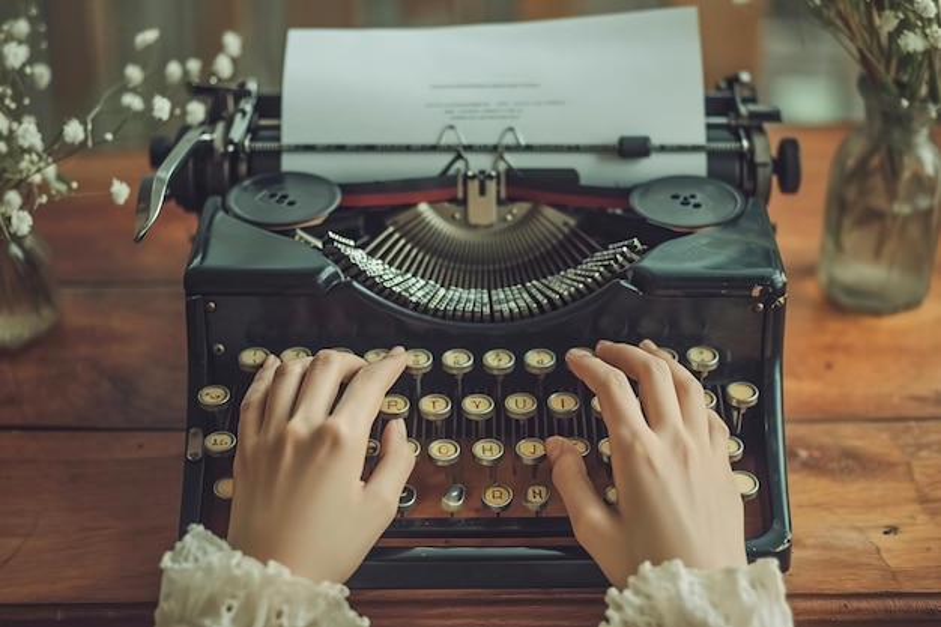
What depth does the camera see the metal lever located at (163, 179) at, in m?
0.943
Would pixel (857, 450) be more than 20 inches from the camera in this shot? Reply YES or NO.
YES
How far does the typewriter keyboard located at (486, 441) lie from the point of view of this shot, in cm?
91.9
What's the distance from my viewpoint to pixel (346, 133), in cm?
102.8
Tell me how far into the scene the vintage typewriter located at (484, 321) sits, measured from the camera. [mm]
936
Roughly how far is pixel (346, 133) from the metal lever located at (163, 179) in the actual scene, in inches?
4.9
